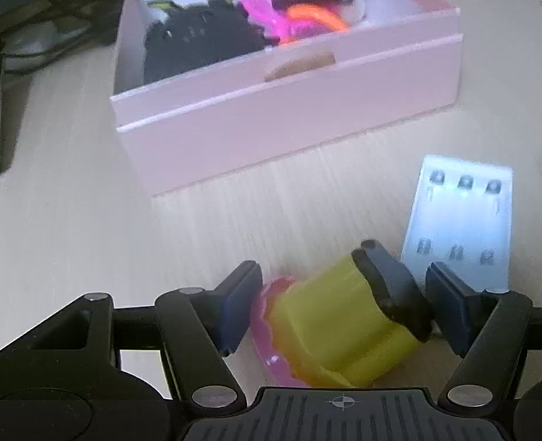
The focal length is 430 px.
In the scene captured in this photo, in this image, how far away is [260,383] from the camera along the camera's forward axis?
16.8 centimetres

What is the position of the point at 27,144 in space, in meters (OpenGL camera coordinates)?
(-0.199, 0.053, -0.308)

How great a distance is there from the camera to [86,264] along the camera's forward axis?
0.731 ft

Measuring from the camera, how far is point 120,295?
207 millimetres

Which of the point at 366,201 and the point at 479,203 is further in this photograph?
the point at 366,201

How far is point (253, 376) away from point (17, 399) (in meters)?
0.121

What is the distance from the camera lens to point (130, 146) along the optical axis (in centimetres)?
21.6

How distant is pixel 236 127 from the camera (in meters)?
0.224

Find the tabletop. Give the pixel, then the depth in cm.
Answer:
(21, 276), 22.4 cm

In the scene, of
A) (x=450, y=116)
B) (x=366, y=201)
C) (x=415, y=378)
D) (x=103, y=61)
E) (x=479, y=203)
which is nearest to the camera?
(x=415, y=378)

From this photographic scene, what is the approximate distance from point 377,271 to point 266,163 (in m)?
0.136

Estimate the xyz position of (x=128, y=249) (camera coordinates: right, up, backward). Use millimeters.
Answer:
(-77, -17, -225)

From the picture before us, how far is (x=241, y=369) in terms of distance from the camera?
0.569ft

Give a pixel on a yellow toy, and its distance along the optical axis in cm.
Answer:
(340, 322), 12.0 cm

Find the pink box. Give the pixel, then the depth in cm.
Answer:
[294,107], 22.3 cm

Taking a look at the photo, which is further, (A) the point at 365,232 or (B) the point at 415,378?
(A) the point at 365,232

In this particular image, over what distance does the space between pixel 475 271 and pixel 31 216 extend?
259 millimetres

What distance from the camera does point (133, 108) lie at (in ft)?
0.660

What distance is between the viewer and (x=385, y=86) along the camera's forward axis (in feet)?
0.748

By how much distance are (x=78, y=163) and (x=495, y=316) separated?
27.2 centimetres
